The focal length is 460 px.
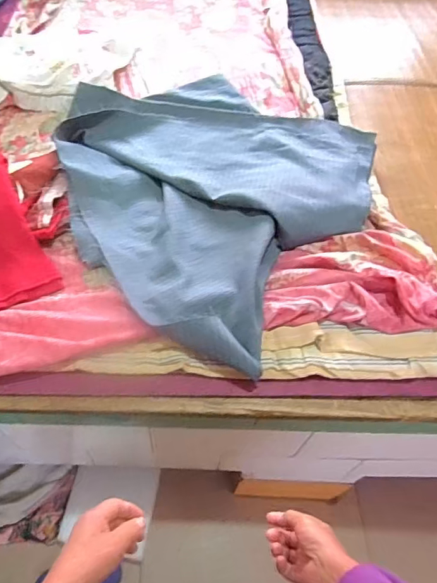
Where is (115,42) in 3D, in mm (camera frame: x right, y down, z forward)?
(-314, -741, 1320)

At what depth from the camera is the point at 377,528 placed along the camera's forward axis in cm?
135.6

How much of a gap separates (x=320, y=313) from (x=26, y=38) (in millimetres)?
1200

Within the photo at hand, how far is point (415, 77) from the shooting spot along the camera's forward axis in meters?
1.37

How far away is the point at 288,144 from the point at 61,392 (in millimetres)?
746

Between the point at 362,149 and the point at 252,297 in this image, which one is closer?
the point at 252,297

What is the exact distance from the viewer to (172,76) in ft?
4.27

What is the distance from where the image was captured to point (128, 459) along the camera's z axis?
1.28 metres

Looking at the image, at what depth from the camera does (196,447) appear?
1276mm

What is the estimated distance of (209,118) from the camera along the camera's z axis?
1139 mm

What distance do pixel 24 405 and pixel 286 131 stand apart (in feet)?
2.77

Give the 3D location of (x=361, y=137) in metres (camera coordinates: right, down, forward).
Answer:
(0.323, -0.364, 1.130)

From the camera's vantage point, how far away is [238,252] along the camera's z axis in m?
0.83

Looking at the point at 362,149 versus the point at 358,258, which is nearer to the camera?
the point at 358,258

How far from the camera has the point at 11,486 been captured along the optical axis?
1196 millimetres

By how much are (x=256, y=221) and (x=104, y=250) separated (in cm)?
29.3

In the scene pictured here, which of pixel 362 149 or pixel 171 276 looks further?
pixel 362 149

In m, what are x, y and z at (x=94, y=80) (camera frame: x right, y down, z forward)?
(-0.338, -0.565, 1.180)

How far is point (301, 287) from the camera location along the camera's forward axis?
2.731 ft

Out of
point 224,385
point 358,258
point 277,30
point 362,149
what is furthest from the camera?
point 277,30

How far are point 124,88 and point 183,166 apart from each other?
1.296 feet

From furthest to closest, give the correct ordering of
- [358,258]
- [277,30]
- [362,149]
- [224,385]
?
[277,30], [362,149], [358,258], [224,385]

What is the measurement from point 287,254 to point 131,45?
88.5 centimetres
